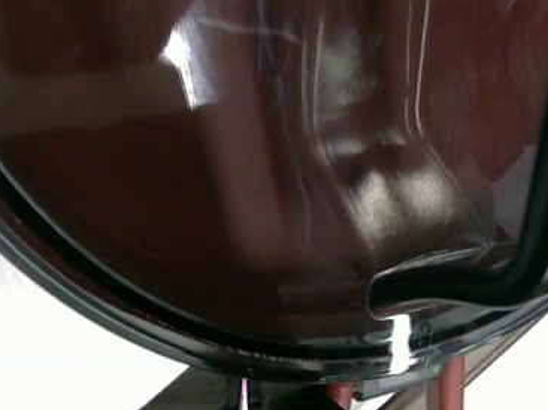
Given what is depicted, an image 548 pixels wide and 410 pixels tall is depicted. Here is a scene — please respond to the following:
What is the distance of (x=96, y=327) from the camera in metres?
0.195

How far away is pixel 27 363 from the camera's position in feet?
0.624

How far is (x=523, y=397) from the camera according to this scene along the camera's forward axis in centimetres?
29.7

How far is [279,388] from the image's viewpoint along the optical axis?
93mm

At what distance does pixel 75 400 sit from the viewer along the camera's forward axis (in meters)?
0.201

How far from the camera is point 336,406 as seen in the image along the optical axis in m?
0.087

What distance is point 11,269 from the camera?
7.02 inches

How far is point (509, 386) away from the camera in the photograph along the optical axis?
0.289 m
